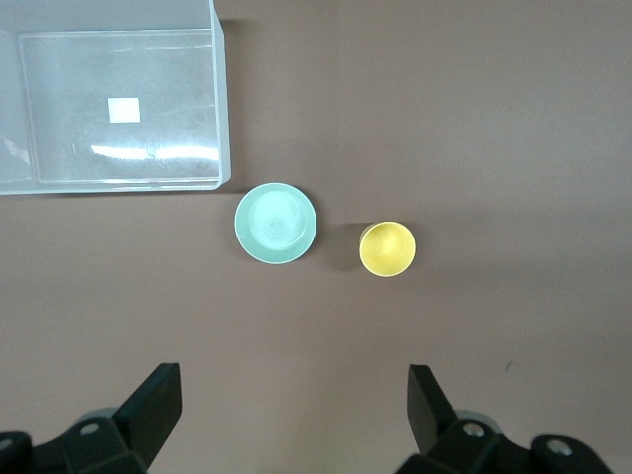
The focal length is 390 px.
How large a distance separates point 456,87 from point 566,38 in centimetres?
17.2

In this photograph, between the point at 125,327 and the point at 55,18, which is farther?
the point at 125,327

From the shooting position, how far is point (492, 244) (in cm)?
60.8

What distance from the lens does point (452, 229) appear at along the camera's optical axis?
0.605 m

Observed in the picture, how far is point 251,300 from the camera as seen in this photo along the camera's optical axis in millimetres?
620

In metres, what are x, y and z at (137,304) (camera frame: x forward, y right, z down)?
(0.619, -0.287, 0.109)

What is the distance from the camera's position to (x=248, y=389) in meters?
0.641

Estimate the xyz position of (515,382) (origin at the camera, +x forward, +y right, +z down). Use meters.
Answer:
(0.642, 0.337, 0.246)

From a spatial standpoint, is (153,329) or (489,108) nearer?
(489,108)

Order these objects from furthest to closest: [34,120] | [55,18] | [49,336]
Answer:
1. [49,336]
2. [34,120]
3. [55,18]

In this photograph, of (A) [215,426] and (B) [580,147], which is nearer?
(B) [580,147]

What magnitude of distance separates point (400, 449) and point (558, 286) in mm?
381

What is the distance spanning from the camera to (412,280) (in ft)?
2.023

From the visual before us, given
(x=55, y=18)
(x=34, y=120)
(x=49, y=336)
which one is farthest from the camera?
(x=49, y=336)

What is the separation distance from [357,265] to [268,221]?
0.517 feet

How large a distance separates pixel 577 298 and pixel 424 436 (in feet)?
2.079

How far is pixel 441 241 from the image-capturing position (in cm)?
60.8

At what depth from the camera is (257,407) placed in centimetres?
64.6

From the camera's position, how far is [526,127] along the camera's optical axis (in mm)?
581

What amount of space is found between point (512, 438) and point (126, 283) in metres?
0.701

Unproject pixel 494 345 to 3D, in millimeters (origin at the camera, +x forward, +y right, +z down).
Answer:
(633, 296, 180)

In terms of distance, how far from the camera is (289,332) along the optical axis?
24.72 inches

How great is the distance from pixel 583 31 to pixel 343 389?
0.659 m
